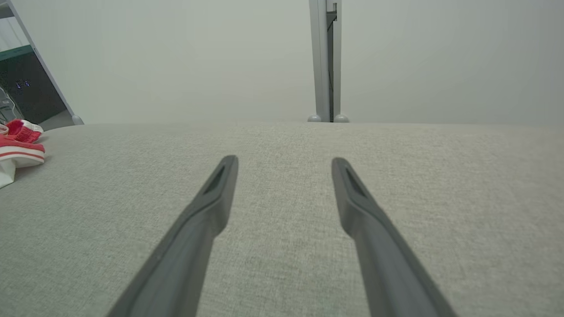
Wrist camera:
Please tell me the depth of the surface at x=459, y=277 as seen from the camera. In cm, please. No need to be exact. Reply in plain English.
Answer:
From where the picture was taken, the surface at x=459, y=277 is about 14 centimetres away.
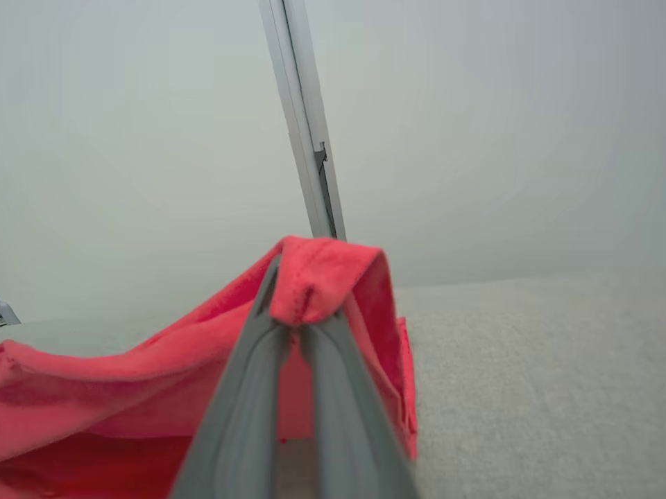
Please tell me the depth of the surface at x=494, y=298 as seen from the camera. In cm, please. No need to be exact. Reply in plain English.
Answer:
From where the picture was taken, the surface at x=494, y=298 is about 36 centimetres away.
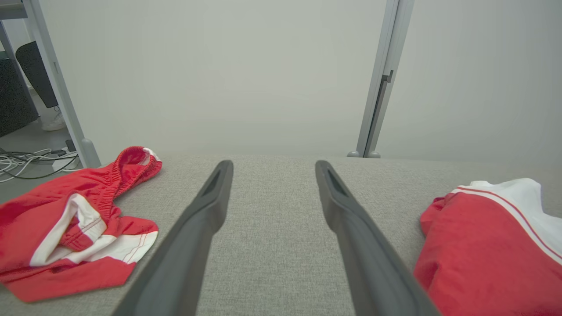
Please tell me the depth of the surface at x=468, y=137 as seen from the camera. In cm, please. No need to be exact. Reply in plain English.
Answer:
From where the picture was taken, the surface at x=468, y=137 is about 68 centimetres away.
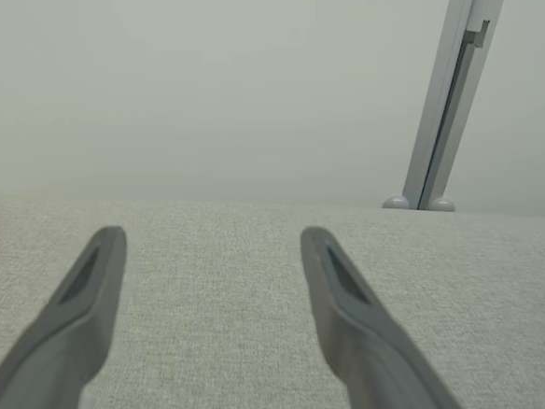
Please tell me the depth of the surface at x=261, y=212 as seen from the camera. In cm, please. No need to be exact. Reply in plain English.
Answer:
From where the picture was taken, the surface at x=261, y=212 is about 40 centimetres away.
